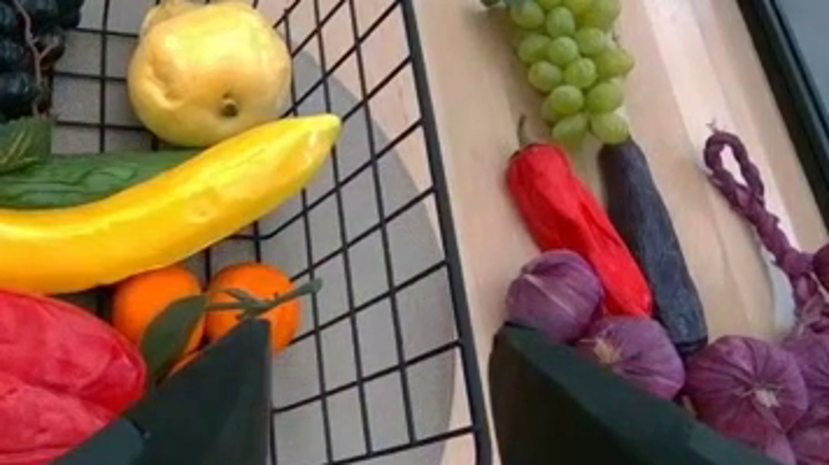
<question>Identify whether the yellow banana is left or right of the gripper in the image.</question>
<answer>left</answer>
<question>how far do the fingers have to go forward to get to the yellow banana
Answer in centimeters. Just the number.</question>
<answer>15.4</answer>
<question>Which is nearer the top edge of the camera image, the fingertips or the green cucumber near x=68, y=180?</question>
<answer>the green cucumber near x=68, y=180</answer>
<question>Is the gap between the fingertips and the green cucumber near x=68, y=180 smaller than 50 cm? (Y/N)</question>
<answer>Y</answer>
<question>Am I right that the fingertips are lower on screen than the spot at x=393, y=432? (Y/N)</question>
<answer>N</answer>
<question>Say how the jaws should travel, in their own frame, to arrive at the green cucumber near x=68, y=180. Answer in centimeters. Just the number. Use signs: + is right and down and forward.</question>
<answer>(-10.8, 3.5, 19.0)</answer>
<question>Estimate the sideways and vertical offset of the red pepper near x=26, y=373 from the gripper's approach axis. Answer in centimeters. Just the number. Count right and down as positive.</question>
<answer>(-10.7, 8.2)</answer>
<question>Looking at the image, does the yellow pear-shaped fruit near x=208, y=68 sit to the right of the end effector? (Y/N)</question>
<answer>N</answer>
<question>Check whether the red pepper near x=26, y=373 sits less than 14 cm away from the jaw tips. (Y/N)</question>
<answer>N</answer>
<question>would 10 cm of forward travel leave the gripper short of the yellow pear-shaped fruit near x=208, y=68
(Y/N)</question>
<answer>Y</answer>
